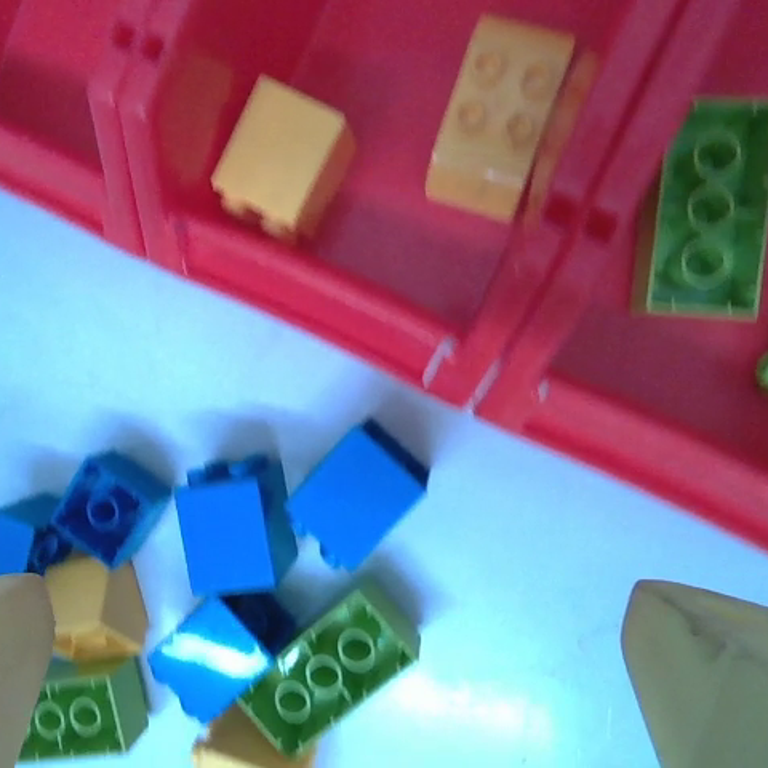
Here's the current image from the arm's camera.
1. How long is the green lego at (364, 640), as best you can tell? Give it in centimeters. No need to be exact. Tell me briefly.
About 7 cm.
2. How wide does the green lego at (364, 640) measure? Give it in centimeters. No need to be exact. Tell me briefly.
Roughly 3 cm.
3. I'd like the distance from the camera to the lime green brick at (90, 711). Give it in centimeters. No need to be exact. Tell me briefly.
About 25 cm.
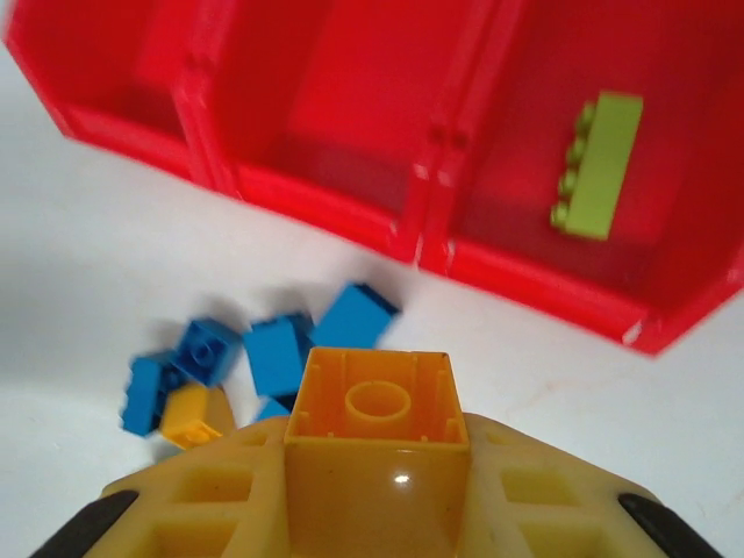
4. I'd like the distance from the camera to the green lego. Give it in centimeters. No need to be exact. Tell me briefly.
About 21 cm.
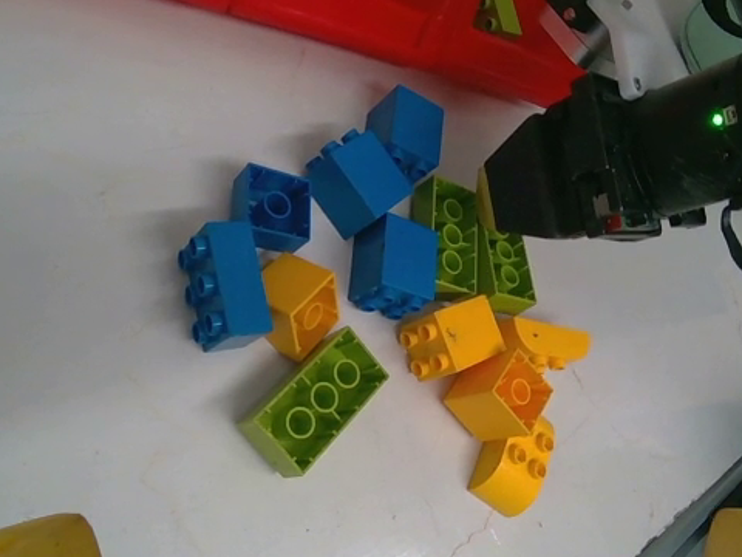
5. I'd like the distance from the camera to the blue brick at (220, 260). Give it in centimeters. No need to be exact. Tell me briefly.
About 24 cm.
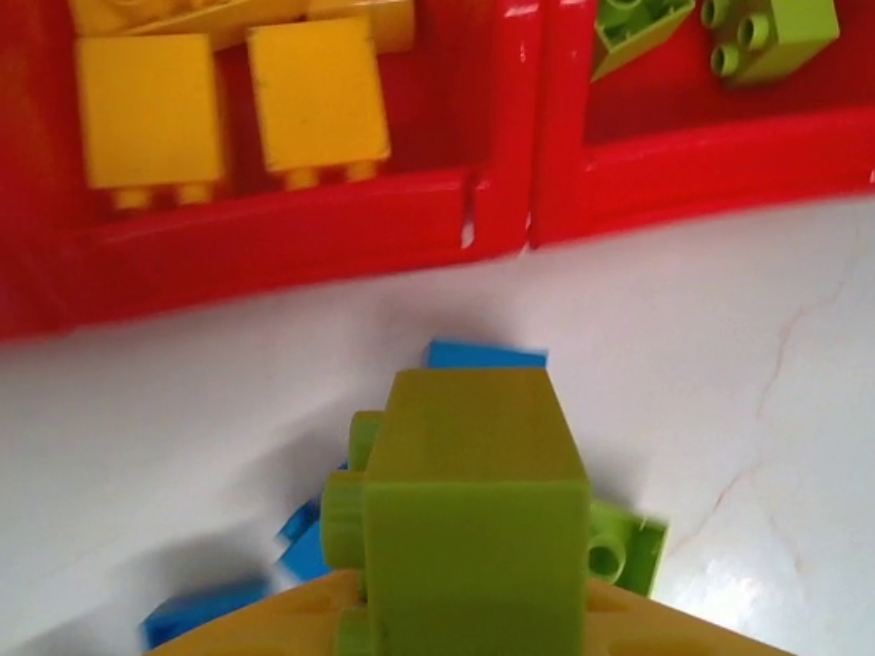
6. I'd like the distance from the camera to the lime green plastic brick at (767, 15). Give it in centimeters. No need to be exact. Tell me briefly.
About 19 cm.
